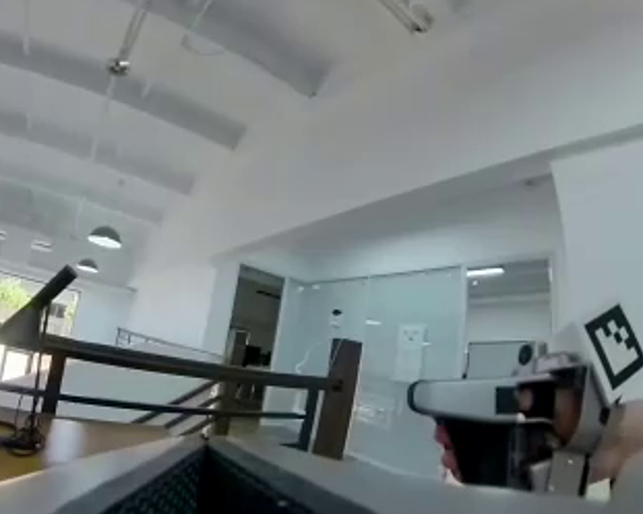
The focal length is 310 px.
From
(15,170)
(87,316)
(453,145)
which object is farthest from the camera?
(87,316)

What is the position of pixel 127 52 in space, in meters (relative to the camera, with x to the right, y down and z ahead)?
(-1.323, -1.618, 1.825)

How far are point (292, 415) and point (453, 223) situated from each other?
217.3cm

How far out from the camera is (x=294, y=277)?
523.2 centimetres

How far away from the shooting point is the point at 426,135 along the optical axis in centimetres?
199.5

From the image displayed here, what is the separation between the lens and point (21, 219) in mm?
4845

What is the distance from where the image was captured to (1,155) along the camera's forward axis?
3.520 metres

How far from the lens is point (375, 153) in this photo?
226.8cm

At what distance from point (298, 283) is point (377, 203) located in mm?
3330

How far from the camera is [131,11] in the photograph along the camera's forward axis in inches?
82.37

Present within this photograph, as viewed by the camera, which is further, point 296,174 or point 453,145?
point 296,174

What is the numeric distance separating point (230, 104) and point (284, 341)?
3.579m

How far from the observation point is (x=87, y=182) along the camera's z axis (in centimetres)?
467.2

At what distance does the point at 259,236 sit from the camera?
2994 millimetres

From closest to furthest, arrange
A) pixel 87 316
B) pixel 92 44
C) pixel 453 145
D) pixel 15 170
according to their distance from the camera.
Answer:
pixel 453 145 → pixel 92 44 → pixel 15 170 → pixel 87 316

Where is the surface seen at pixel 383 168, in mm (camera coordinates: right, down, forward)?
(430, -591, 2179)

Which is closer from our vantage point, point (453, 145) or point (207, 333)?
point (453, 145)

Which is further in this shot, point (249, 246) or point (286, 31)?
point (249, 246)

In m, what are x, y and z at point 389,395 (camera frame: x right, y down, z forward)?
(0.909, 1.670, 3.821)

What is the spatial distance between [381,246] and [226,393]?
233.0cm

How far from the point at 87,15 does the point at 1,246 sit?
5974 mm

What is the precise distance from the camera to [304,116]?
3.032 meters

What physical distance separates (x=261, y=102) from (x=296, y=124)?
675 millimetres
